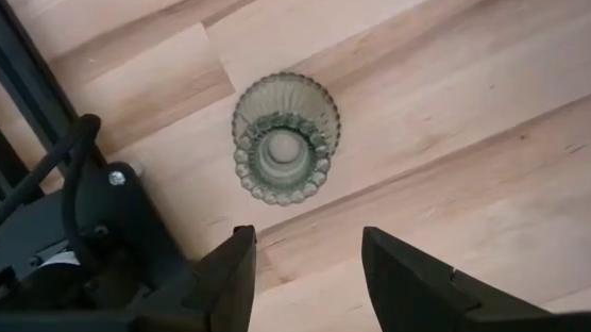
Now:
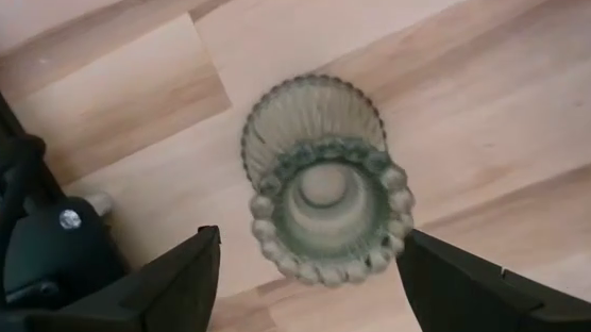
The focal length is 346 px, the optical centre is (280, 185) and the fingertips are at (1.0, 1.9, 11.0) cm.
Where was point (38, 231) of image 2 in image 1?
[93, 188]
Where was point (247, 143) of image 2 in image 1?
[236, 124]
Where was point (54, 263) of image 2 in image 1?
[105, 211]
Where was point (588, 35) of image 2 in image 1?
[499, 33]
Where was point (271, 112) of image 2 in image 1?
[252, 101]
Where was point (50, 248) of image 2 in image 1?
[102, 200]
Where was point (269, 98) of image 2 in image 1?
[251, 90]
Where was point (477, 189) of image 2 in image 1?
[420, 153]
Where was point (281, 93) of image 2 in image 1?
[259, 86]
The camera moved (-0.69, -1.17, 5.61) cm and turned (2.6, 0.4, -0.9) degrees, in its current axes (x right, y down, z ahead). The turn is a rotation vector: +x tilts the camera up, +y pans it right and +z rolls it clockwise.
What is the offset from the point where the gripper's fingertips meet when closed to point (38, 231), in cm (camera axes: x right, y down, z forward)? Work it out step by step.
Same point in image 1: (93, 188)
Lens distortion: small
Without the rotation = (93, 188) rotated by (-2.6, -0.4, 0.9) degrees = (89, 201)
Parallax in x = 89 − 38 = 51 px
Pixels from centre = 89 − 280 = -191 px
Depth = (focal length × move right − pixels from centre × move ahead) / parallax = (346 × (-0.69) − (-191) × 5.61) / 51 = (-238.74 − (-1071.51)) / 51 = 832.77 / 51 = 16.3 cm
Right of the camera = (x − centre x) × depth / focal length = (38 − 280) × 16.3 / 346 = -11.4 cm
Down from the camera = (y − centre y) × depth / focal length = (231 − 185) × 16.3 / 346 = 2.2 cm
Offset = (right, down, depth) − fingertips = (-11.4, 2.2, 16.3) − (1.0, 1.9, 11.0) = (-12.4, 0.3, 5.3) cm
Between the fingers? no
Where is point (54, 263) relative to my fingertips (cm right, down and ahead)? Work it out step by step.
Same point in image 1: (105, 211)
Lens distortion: small
Without the rotation = (105, 211) rotated by (-2.6, -0.4, 0.9) degrees = (101, 224)
Parallax in x = 101 − 54 = 47 px
Pixels from centre = 101 − 280 = -179 px
Depth = (focal length × move right − pixels from centre × move ahead) / parallax = (346 × (-0.69) − (-179) × 5.61) / 47 = (-238.74 − (-1004.19)) / 47 = 765.45 / 47 = 16.3 cm
Right of the camera = (x − centre x) × depth / focal length = (54 − 280) × 16.3 / 346 = -10.6 cm
Down from the camera = (y − centre y) × depth / focal length = (263 − 185) × 16.3 / 346 = 3.7 cm
Offset = (right, down, depth) − fingertips = (-10.6, 3.7, 16.3) − (1.0, 1.9, 11.0) = (-11.6, 1.8, 5.3) cm
Between the fingers? no
